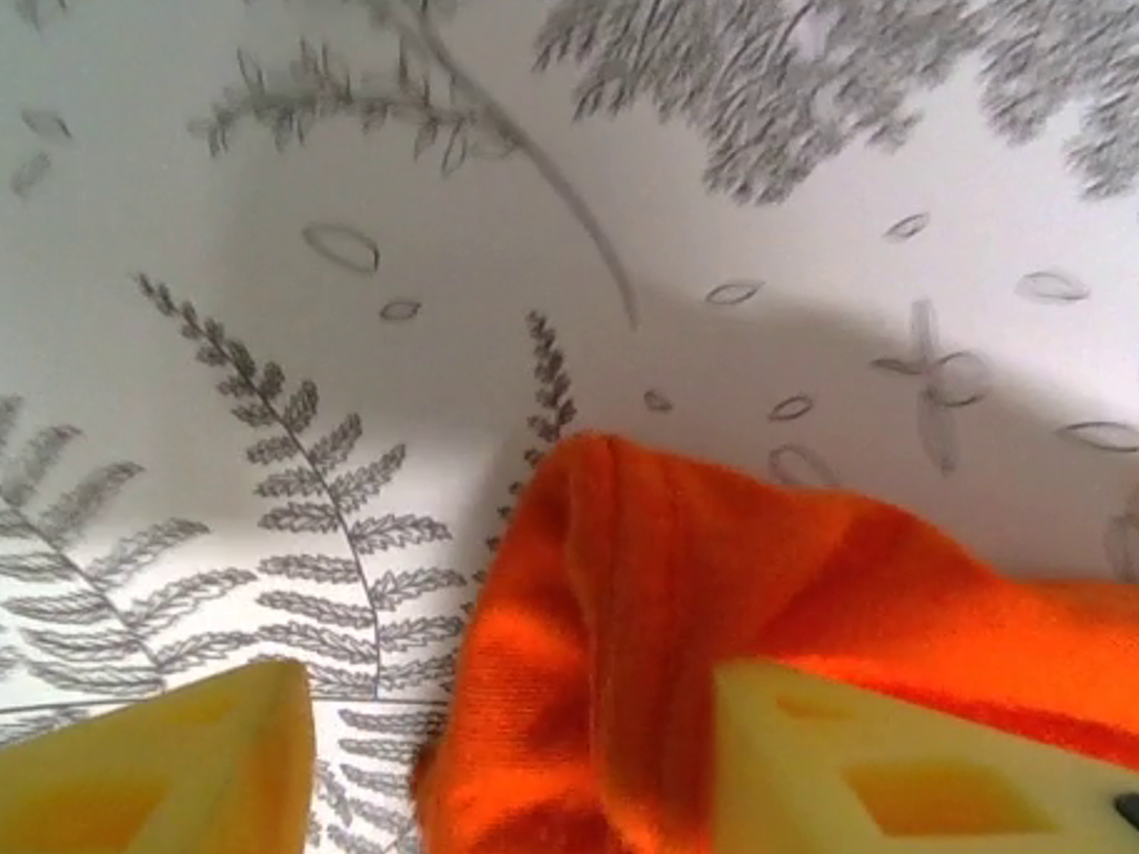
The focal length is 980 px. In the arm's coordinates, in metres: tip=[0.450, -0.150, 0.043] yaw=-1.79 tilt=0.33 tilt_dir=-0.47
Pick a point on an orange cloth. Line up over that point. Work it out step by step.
Orange cloth: at (645, 568)
Spot straight below the gripper: (493, 647)
Error right in the picture ≈ 0.015 m
Error up in the picture ≈ 0.011 m
Picture right, in the arm's axes = (cos(yaw), sin(yaw)) = (cos(-1.79), sin(-1.79)) = (-0.217, -0.976)
Picture up, in the arm's axes = (-sin(yaw), cos(yaw)) = (0.976, -0.217)
Move = error right * picture right + error up * picture up = 0.015 * (-0.217, -0.976) + 0.011 * (0.976, -0.217) = (0.007, -0.017) m
Goal = tip + move = (0.450, -0.150) + (0.007, -0.017) = (0.457, -0.167) m
Length of the move = sqrt(0.007^2 + (-0.017)^2) = 0.018 m
Lined up before moving (within 0.02 m)? 0.018 < 0.02, so yes
